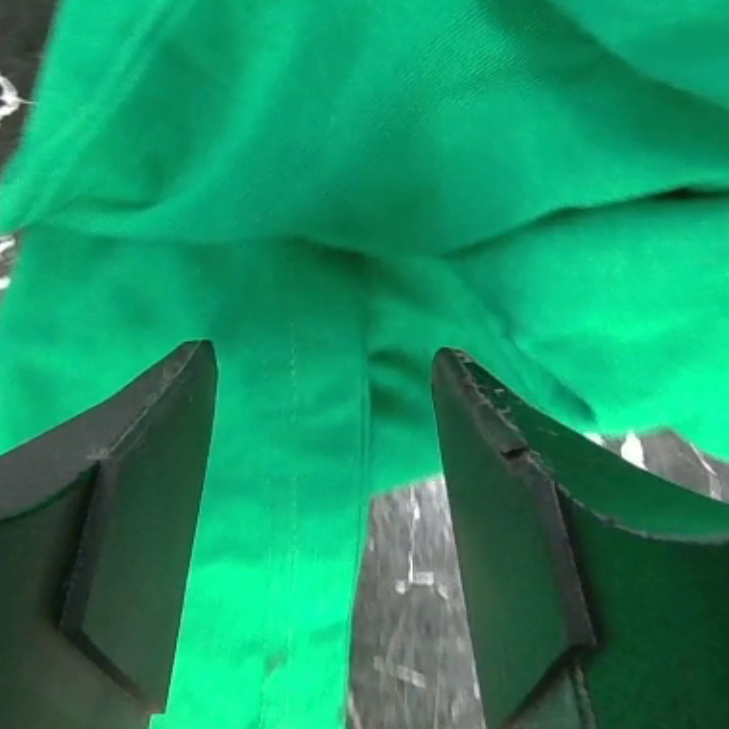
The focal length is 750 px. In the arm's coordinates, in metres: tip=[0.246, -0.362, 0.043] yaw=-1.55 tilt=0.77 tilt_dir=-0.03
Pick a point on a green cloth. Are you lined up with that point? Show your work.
Green cloth: pixel (563, 94)
Going straight down, the gripper lands at: (321, 364)
Offset right in the picture ≈ 0.041 m
Offset up in the picture ≈ 0.053 m
Picture right, in the arm's axes = (cos(yaw), sin(yaw)) = (cos(-1.55), sin(-1.55)) = (0.021, -1.000)
Picture up, in the arm's axes = (-sin(yaw), cos(yaw)) = (1.000, 0.021)
Move = offset right × picture right + offset up × picture up = 0.041 × (0.021, -1.000) + 0.053 × (1.000, 0.021) = (0.054, -0.040) m
Target = tip + move = (0.246, -0.362) + (0.054, -0.040) = (0.300, -0.402) m
Length of the move = √(0.054² + (-0.040)²) = 0.067 m
Lined up (within 0.02 m)? 0.067 ≥ 0.02, so no
